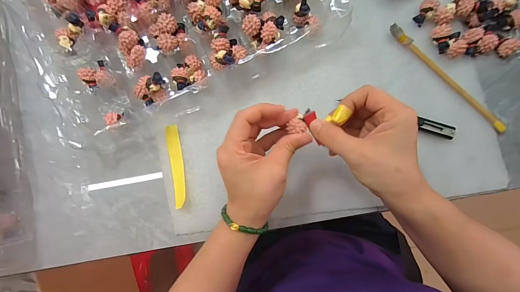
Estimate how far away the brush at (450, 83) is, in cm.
32.2
